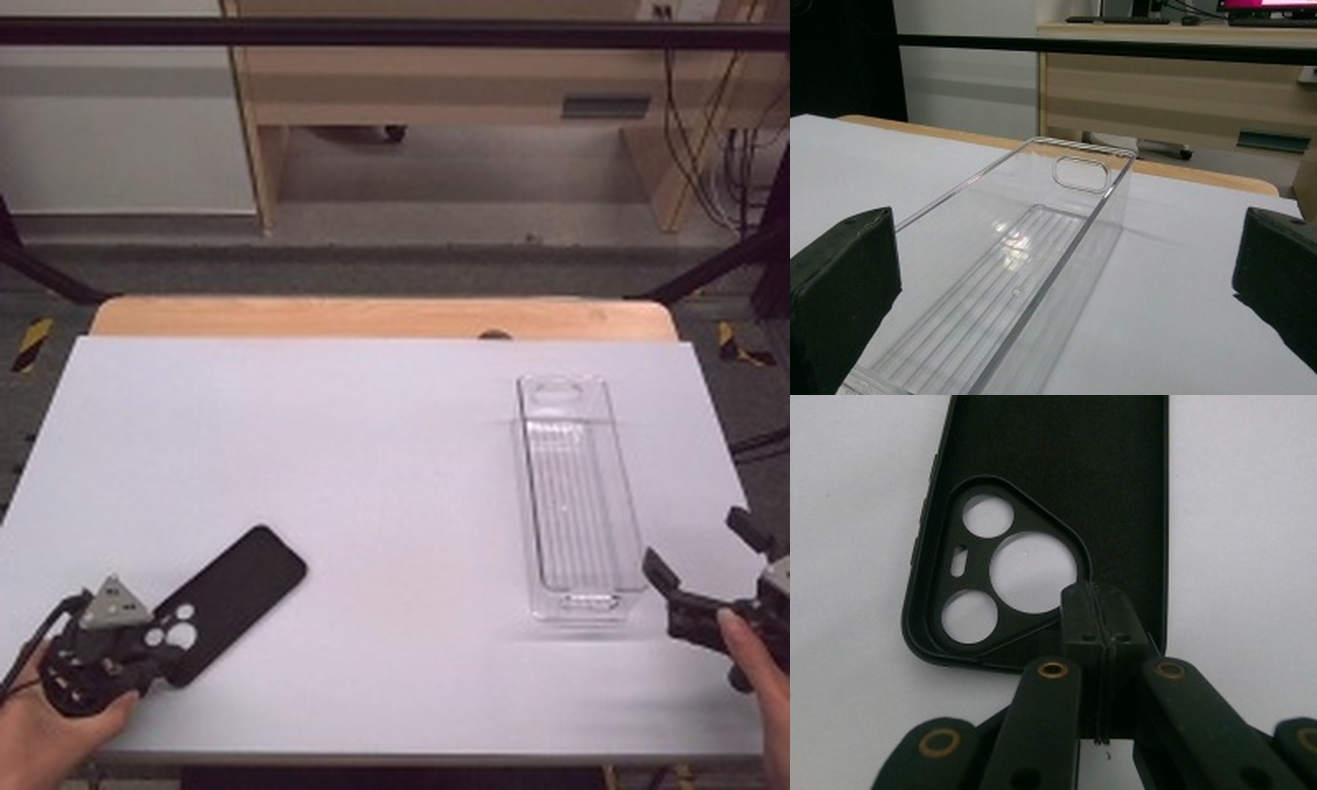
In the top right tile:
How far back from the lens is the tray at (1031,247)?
The camera is 0.305 meters from the tray at (1031,247).
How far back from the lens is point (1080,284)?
The camera is 0.217 meters from point (1080,284).
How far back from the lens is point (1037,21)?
The camera is 1.432 meters from point (1037,21).
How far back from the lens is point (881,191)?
The camera is 0.391 meters from point (881,191).
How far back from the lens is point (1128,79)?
The camera is 1.415 meters from point (1128,79).
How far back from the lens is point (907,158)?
The camera is 0.478 meters from point (907,158).
